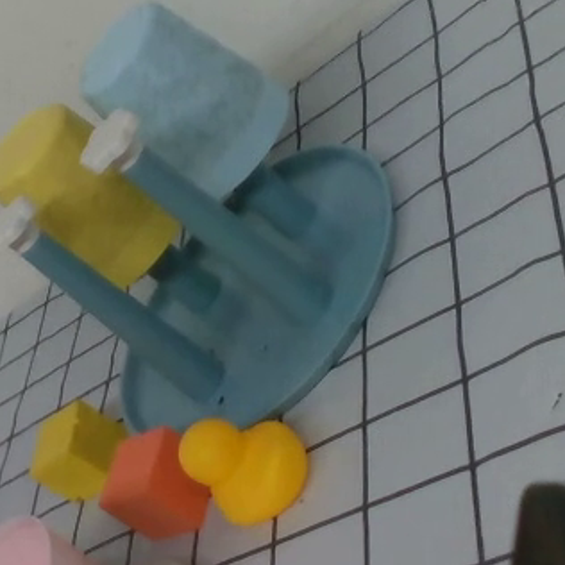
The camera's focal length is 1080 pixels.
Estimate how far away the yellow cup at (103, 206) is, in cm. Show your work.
Real size ~ 10.3 cm
Endpoints: (7, 134), (163, 251)
Apparent size = sqrt((163 - 7)**2 + (251 - 134)**2) = 195 px
Depth = focal length * real size / apparent size = 1080 * 10.3 / 195 = 57.0 cm
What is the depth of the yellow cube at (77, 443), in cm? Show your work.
Real size ~ 5.0 cm
Endpoints: (55, 492), (93, 408)
Apparent size = sqrt((93 - 55)**2 + (492 - 408)**2) = 92 px
Depth = focal length * real size / apparent size = 1080 * 5.0 / 92 = 58.7 cm
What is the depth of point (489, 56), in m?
0.490
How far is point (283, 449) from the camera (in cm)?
42.5
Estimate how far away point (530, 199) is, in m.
0.418
